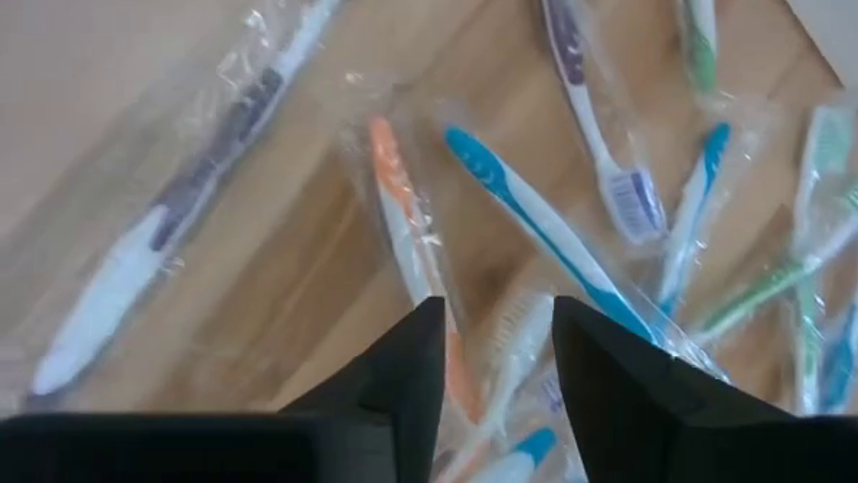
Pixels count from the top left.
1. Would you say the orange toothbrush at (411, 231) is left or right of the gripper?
Left.
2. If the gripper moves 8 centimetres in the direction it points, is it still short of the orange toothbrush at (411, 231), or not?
No.
